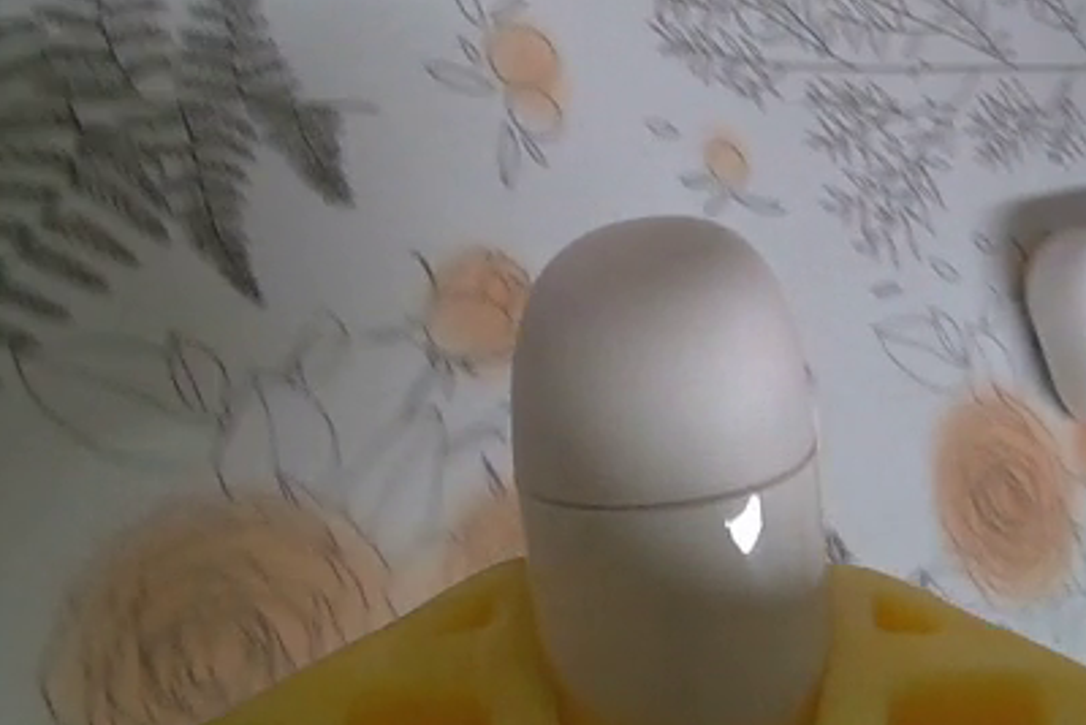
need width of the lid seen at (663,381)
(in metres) Close to 0.020 metres.
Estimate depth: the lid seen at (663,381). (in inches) It's roughly 2.5 inches from the lens.
